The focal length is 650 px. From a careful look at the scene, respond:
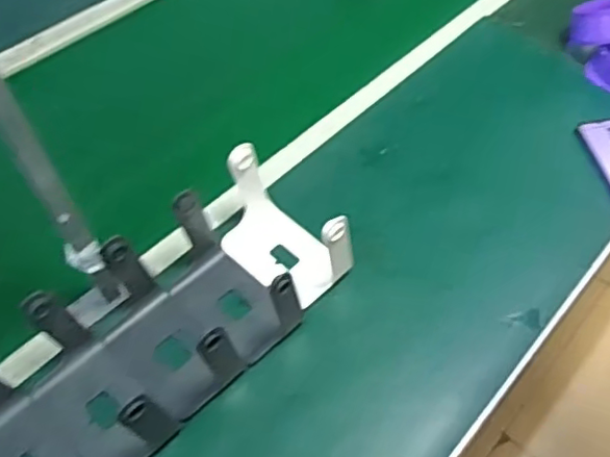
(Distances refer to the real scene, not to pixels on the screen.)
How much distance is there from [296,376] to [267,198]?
24.5 centimetres

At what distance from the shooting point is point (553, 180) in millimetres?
884

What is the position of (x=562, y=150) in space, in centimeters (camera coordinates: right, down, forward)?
(38.4, -11.6, 91.1)

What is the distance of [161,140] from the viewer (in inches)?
38.94

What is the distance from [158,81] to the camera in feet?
3.558

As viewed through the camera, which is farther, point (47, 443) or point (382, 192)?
point (382, 192)

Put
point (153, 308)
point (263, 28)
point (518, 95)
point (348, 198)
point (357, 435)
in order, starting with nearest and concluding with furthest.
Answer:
1. point (357, 435)
2. point (153, 308)
3. point (348, 198)
4. point (518, 95)
5. point (263, 28)

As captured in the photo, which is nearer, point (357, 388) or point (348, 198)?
point (357, 388)

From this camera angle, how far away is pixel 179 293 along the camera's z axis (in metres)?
0.795

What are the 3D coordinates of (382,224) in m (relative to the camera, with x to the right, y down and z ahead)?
(0.107, -0.006, 0.859)

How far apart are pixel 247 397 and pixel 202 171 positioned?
15.13 inches

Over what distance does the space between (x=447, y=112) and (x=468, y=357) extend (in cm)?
39.5

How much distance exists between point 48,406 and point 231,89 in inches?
23.72

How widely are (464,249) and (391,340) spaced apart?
6.73 inches

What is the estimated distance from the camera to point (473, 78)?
0.989 metres

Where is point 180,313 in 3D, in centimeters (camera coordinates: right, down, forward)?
(-13.8, 9.8, 78.2)

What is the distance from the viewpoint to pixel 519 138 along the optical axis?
3.065 feet

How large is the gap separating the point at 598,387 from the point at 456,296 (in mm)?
830

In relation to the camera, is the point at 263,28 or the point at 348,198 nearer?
the point at 348,198

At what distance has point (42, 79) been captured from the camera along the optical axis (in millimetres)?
979

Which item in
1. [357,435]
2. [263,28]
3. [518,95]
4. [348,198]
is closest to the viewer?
[357,435]

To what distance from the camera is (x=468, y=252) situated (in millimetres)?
835

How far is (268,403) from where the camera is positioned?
70.9cm
